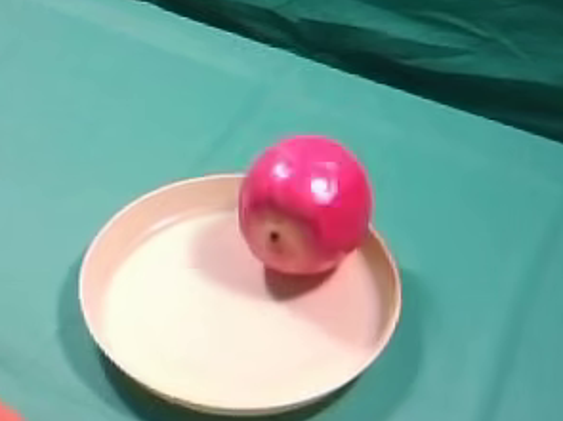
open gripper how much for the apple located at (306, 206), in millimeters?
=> I'd put it at 73 millimeters.
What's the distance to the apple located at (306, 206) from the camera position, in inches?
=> 19.4 inches, roughly.
